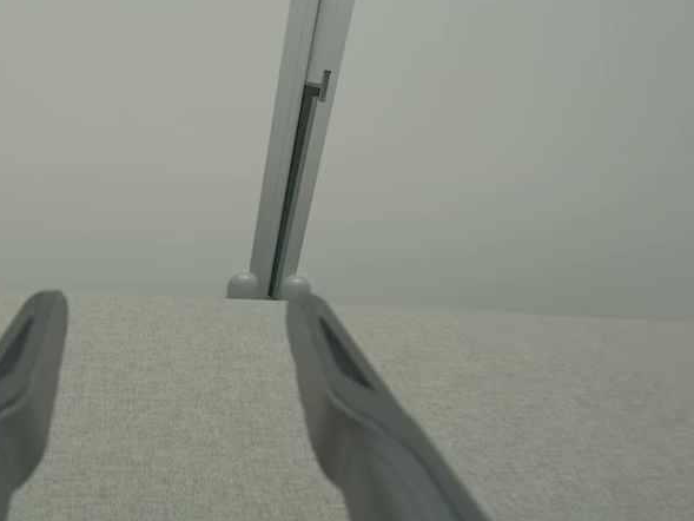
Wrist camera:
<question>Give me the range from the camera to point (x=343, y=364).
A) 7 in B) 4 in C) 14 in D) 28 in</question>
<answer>B) 4 in</answer>
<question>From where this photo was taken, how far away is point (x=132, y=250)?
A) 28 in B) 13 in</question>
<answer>A) 28 in</answer>
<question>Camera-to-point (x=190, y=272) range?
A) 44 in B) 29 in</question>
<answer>B) 29 in</answer>
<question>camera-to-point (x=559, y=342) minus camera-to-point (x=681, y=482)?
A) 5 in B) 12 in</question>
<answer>A) 5 in</answer>
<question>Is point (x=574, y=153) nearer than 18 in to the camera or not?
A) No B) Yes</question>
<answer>A) No</answer>
